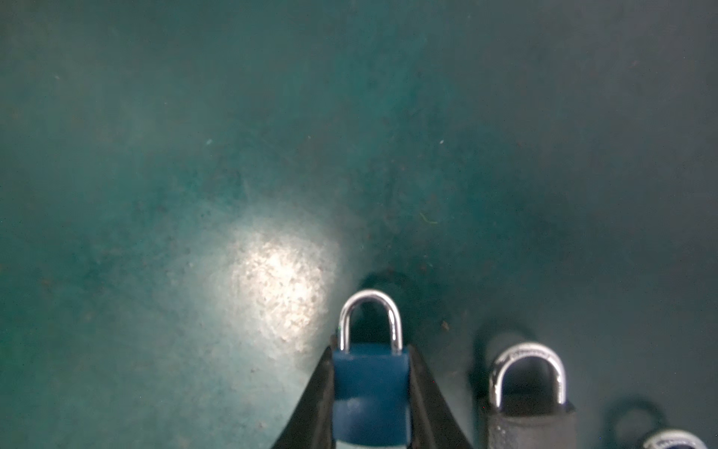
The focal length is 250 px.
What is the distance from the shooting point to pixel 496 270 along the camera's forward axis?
94 millimetres

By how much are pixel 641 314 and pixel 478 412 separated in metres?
0.070

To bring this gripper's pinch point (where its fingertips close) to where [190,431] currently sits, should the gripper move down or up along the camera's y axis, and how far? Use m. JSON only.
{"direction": "down", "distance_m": 0.033}

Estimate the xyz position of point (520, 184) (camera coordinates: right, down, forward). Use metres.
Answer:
(0.053, -0.011, 0.090)

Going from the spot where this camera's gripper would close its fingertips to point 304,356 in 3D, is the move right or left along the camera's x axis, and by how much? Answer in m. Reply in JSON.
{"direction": "left", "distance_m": 0.026}

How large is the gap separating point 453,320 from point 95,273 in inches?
5.52

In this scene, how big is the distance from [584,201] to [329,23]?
0.350 feet

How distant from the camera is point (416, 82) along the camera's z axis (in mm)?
87

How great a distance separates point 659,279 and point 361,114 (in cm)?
12.2

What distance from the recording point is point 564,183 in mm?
90

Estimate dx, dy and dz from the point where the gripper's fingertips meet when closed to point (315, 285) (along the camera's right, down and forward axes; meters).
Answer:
(-0.021, -0.026, 0.002)

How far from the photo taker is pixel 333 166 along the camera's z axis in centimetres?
9.1

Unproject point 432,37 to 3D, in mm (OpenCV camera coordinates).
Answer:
(20, -57, 86)

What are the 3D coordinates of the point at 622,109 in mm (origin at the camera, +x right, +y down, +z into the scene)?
(86, -35, 86)

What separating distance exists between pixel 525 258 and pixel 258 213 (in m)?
0.100

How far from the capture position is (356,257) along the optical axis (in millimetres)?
95

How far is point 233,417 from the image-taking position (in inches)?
4.07

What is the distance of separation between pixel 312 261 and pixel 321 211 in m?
0.018

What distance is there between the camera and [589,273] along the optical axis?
3.66 inches

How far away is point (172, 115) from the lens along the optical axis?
3.58 inches

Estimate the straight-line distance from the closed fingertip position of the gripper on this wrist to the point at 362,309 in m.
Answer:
0.018

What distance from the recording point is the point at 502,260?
0.306ft
